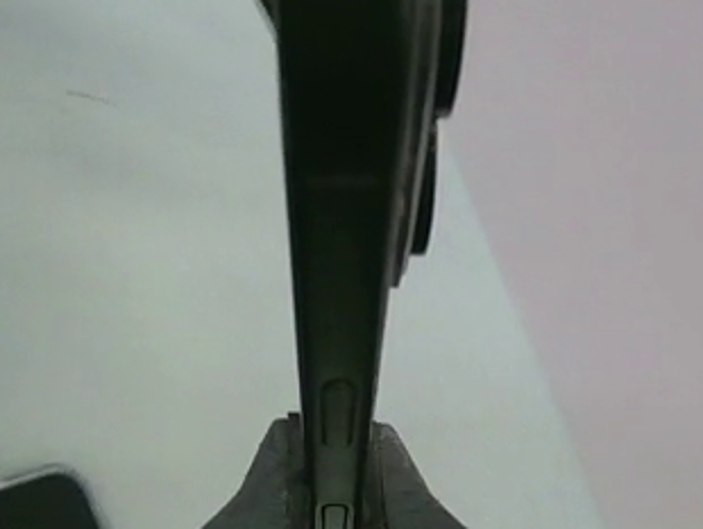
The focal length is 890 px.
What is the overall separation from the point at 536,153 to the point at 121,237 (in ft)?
1.31

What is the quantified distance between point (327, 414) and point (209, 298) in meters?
0.36

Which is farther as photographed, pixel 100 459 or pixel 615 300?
pixel 615 300

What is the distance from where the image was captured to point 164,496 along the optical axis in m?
0.36

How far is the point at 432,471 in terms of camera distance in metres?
0.51

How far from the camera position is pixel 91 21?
481 mm

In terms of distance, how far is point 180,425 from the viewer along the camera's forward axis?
15.04 inches

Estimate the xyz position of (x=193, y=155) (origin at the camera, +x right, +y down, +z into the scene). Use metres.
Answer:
(-0.086, -0.059, 0.490)

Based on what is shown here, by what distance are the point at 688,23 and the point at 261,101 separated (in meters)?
0.31

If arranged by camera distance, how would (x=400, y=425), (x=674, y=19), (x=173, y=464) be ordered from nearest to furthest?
1. (x=173, y=464)
2. (x=400, y=425)
3. (x=674, y=19)

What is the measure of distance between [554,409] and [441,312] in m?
0.13

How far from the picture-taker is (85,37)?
0.47m

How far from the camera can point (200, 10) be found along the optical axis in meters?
0.57

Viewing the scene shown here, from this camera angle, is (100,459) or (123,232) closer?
(100,459)

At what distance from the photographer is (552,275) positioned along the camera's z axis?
0.69m

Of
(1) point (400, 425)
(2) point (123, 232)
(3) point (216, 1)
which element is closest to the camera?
(2) point (123, 232)

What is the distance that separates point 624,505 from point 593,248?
0.19 metres

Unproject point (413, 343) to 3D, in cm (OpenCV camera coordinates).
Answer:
(4.0, 5.1, 56.6)

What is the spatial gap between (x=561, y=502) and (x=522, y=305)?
16.6 cm

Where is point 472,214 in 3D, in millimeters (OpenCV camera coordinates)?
(99, -40, 735)

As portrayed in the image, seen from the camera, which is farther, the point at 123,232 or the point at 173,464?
the point at 123,232

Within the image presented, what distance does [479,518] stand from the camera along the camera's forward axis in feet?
1.71

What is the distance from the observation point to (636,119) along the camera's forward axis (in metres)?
0.67
